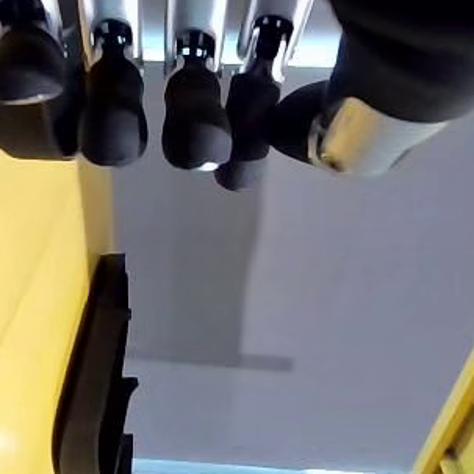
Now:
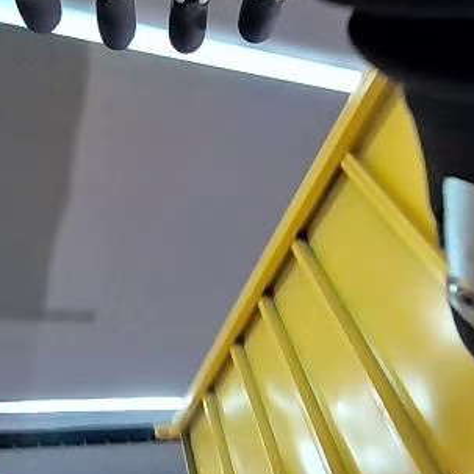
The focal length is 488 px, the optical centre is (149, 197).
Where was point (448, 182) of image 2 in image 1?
on the gripper
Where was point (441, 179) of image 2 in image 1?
on the gripper
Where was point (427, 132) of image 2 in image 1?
on the gripper
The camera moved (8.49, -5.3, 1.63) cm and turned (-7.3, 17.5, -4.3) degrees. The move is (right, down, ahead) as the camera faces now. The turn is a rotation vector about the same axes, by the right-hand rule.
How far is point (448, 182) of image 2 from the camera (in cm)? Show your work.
Same point in image 1: it moves with the camera, so can't triangulate
Estimated depth ≈ 8.4 cm
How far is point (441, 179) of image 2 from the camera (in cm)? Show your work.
Same point in image 1: it moves with the camera, so can't triangulate
Estimated depth ≈ 8.3 cm
